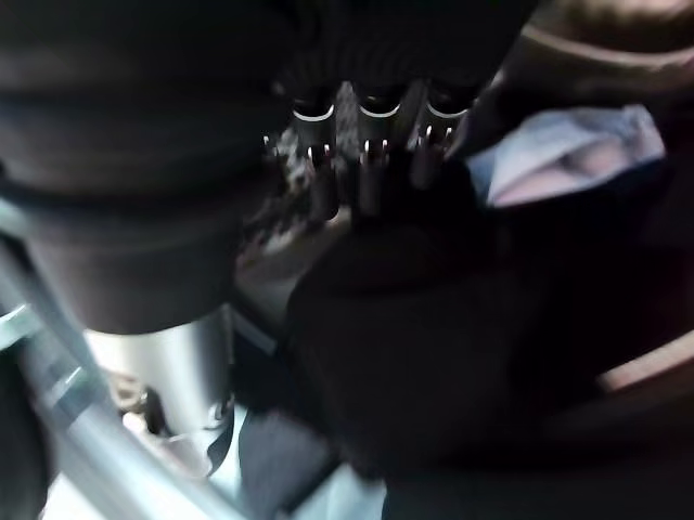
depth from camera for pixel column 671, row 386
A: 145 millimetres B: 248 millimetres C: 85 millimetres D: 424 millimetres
A
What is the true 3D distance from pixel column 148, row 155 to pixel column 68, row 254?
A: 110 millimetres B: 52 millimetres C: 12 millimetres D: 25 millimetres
D
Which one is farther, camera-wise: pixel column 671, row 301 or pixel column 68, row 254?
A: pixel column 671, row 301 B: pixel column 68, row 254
A
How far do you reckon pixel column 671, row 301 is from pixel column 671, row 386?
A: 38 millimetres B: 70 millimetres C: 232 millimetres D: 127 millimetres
A
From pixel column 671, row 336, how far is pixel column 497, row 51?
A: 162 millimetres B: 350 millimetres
A
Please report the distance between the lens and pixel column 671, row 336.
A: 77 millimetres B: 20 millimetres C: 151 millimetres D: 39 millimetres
C
